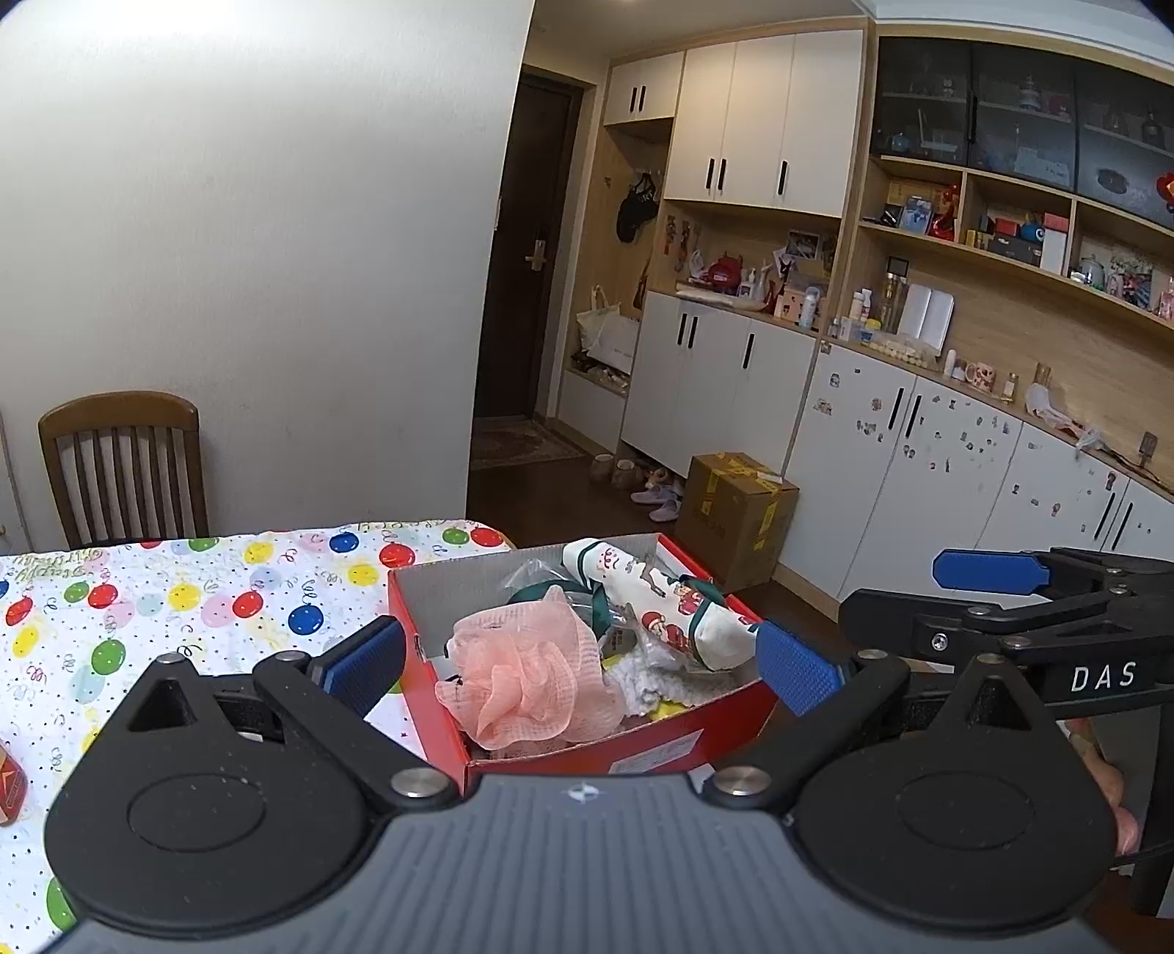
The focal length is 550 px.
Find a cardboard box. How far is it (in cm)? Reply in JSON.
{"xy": [734, 514], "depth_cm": 189.1}
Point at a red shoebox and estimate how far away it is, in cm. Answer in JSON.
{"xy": [588, 753], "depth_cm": 30.5}
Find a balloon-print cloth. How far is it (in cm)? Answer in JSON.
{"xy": [184, 602], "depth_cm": 46.5}
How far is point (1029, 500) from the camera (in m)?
1.249
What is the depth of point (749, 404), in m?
2.143
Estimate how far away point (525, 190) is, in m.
2.787
